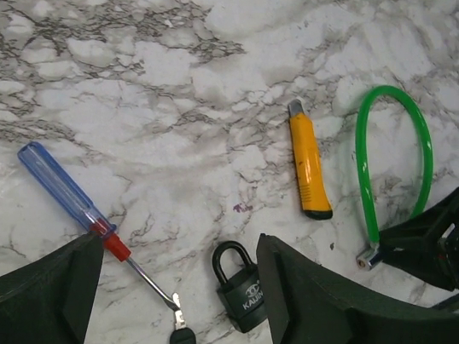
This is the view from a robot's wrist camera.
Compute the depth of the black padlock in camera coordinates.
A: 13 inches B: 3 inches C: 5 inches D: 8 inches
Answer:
A
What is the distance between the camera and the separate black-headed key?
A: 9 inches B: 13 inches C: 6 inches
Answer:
B
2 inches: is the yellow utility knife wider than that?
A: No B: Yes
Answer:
A
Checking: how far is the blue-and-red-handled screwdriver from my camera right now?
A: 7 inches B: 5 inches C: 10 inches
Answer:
C
